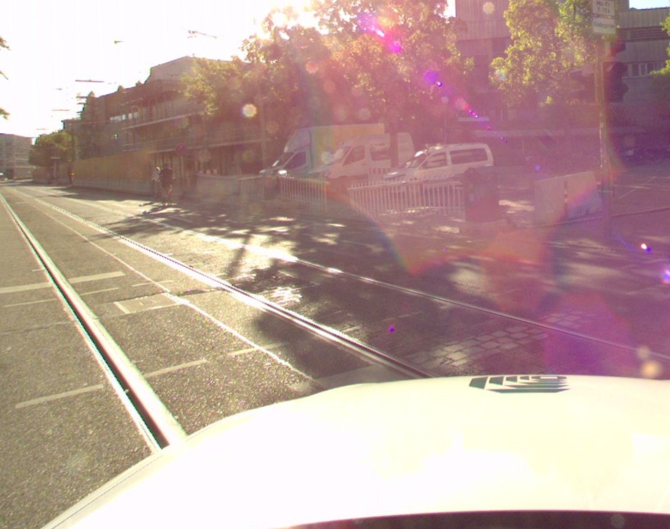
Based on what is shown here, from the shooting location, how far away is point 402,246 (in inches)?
446

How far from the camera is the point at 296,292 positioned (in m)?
7.86

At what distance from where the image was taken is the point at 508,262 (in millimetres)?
8627

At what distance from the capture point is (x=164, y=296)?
8.55m

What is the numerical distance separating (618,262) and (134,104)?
6820 cm

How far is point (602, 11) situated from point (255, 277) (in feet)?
24.2

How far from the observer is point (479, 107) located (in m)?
61.9

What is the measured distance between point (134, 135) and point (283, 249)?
222ft

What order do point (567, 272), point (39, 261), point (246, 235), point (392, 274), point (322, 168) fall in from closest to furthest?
point (567, 272), point (392, 274), point (39, 261), point (246, 235), point (322, 168)

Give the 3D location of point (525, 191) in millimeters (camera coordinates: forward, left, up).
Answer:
(20433, -6701, 2405)

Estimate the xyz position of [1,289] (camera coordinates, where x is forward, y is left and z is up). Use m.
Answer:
(10.53, 4.53, -0.21)

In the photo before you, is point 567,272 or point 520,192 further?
point 520,192

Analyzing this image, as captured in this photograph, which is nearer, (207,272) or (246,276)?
(246,276)

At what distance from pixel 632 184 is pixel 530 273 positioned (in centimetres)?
1467

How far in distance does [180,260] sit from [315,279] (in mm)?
4025

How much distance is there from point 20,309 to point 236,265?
2.81m

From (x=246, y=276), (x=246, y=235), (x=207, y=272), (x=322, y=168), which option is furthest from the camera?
(x=322, y=168)

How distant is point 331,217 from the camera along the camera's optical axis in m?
19.2

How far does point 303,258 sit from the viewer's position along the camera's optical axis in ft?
34.6

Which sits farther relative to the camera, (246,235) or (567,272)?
(246,235)

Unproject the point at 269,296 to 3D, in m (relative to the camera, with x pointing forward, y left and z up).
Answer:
(7.92, 0.69, -0.35)

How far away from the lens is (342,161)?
2761cm

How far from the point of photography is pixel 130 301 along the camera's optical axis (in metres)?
8.45
